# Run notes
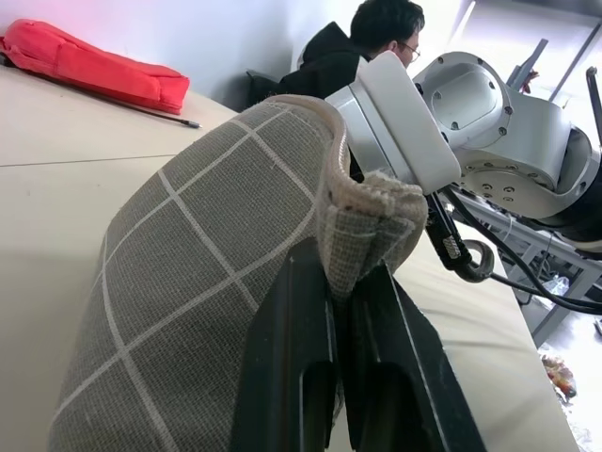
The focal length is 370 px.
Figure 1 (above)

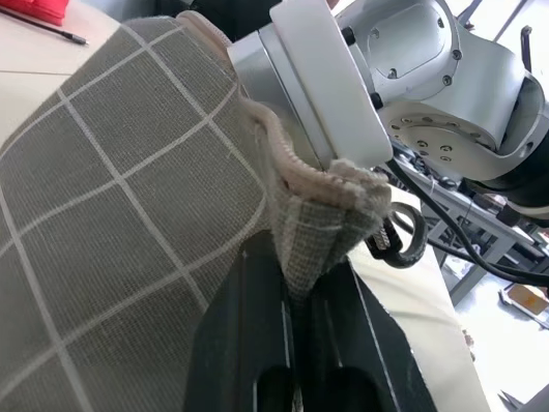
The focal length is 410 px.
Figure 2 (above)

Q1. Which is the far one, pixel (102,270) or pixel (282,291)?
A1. pixel (102,270)

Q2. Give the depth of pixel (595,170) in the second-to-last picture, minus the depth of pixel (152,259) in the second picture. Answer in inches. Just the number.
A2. 4.4

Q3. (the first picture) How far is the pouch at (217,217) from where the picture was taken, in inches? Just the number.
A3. 4.6

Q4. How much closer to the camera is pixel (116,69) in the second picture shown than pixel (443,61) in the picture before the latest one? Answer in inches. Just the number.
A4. 2.4

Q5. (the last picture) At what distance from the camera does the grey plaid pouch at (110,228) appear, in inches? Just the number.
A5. 4.5

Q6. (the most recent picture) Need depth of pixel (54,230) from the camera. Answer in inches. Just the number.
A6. 4.7

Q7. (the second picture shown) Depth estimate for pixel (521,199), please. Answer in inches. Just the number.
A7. 9.9

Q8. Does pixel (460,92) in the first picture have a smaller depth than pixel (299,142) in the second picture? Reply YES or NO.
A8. NO

